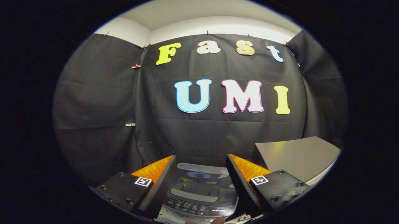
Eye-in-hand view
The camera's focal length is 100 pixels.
| depth of the black cloth wall at [212, 130] (inches) | 31.6 |
| the spot at pixel [256, 73] depth value (inches) | 28.8 |
| range to the spot at pixel [160, 154] (inches) | 35.6 |
| estimated depth of the spot at pixel [197, 148] (inches) | 32.3 |
| distance from camera to the spot at pixel [264, 113] (inches) | 28.8 |
